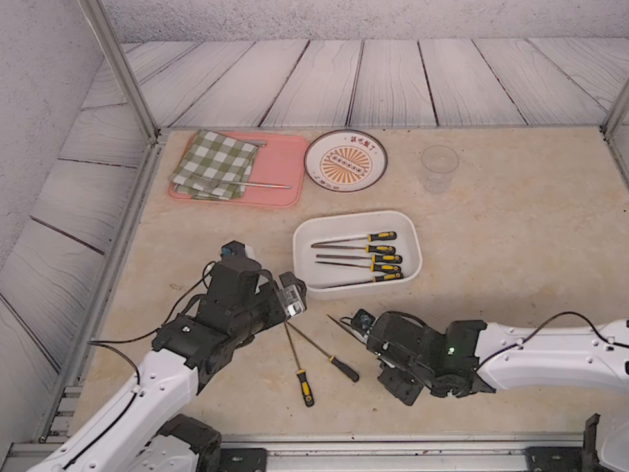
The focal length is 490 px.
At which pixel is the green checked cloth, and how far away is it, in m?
(214, 165), 1.147 m
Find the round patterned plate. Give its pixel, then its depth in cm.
(341, 161), 116.7 cm
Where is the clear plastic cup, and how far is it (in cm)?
(439, 163), 110.7 cm
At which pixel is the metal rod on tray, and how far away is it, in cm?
(247, 183), 112.0 cm
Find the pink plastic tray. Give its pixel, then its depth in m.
(279, 170), 1.142 m
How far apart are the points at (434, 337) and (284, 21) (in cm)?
71.4
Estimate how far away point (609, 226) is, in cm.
105.3
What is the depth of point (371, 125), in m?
1.271
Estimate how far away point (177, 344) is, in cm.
57.9
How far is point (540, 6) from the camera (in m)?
1.021
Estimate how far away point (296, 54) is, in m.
1.109
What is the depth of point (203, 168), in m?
1.143
